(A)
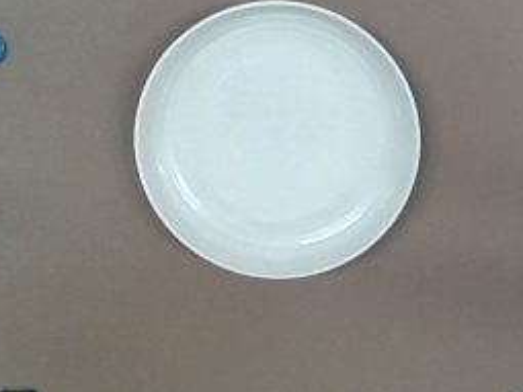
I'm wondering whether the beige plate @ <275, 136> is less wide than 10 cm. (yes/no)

no

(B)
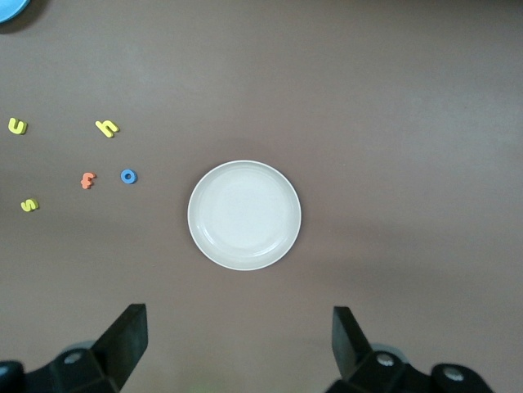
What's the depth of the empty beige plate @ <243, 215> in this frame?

57 cm

